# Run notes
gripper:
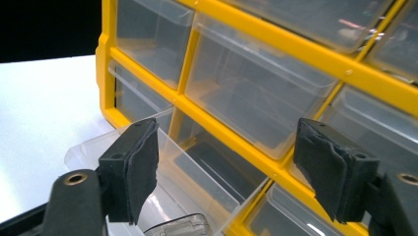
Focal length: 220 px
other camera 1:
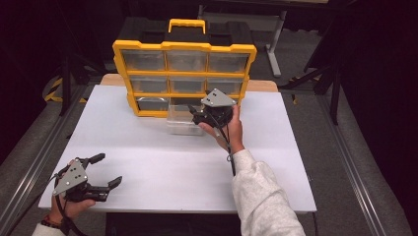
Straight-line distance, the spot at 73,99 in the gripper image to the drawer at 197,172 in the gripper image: 28cm.
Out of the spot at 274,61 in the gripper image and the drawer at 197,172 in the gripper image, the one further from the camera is the drawer at 197,172 in the gripper image.
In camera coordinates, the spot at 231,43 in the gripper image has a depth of 16cm.
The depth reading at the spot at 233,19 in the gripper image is 16cm.
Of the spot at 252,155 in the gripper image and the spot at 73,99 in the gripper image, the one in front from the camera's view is the spot at 252,155 in the gripper image.
